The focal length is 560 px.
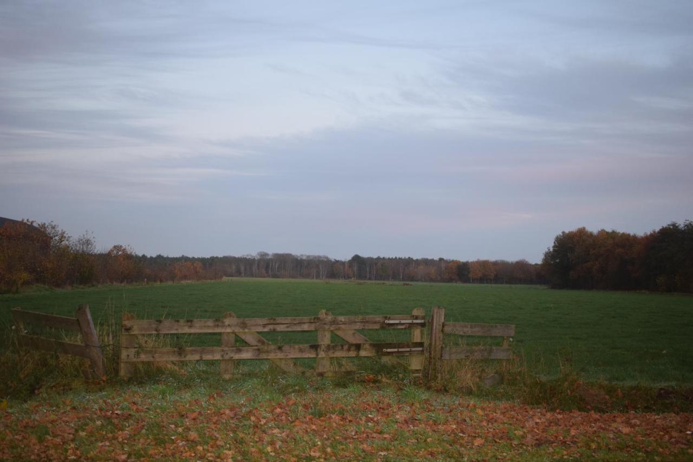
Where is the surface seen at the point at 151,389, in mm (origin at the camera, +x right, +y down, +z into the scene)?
(-3439, 2795, 9898)

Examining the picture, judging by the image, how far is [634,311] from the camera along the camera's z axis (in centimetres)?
3903

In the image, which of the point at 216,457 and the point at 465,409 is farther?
the point at 465,409

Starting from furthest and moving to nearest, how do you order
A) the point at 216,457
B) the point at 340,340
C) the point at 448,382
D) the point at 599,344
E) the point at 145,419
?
the point at 599,344 → the point at 340,340 → the point at 448,382 → the point at 145,419 → the point at 216,457

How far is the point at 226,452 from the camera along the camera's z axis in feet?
21.5

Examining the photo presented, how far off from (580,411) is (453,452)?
4.71 m

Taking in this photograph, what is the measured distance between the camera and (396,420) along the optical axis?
8391 mm

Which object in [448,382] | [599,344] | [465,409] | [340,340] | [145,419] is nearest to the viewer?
[145,419]

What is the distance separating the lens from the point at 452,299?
173ft

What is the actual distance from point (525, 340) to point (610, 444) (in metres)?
15.3

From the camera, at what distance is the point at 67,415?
7.76 m

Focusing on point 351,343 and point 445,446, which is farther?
point 351,343

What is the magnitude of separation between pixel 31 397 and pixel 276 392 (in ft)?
13.5

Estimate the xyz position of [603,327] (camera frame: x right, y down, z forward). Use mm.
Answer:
(12840, 4817, 28078)

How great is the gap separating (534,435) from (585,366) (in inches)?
357

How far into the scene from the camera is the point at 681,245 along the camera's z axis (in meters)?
76.3

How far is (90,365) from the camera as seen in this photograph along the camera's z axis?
10680 millimetres

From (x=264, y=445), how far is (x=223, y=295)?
4736cm

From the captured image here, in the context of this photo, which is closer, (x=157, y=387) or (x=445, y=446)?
(x=445, y=446)

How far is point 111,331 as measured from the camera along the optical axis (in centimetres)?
1190

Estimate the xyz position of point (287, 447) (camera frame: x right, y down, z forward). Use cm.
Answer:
(-73, 266, 691)

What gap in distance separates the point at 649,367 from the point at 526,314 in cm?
1997

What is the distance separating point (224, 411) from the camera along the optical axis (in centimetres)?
827
